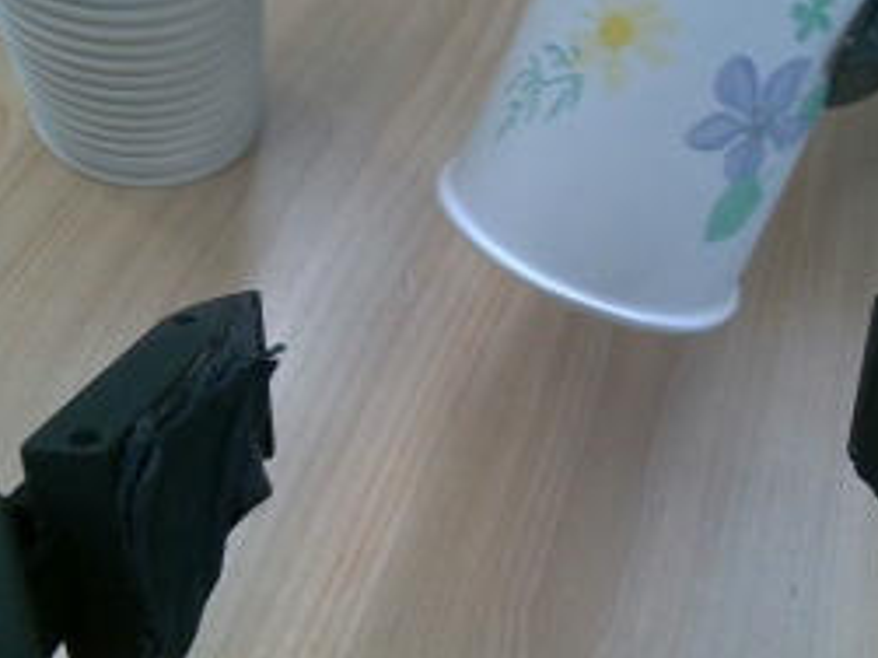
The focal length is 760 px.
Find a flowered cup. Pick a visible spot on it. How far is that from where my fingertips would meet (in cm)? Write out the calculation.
Where the fingertips would meet: at (553, 339), depth ≈ 11.2 cm
Flowered cup: at (613, 180), depth ≈ 13.1 cm
Forward = object depth − fingertip depth = 13.1 − 11.2 = 1.9 cm
Right of the fingertips ≈ 1.2 cm
Down from the fingertips ≈ -2.7 cm
Distance = √(forward² + right² + down²) = √(1.9² + 1.2² + (-2.7)²) = 3.5 cm
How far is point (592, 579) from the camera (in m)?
0.21
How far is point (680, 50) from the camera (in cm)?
12.2
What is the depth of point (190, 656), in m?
0.18
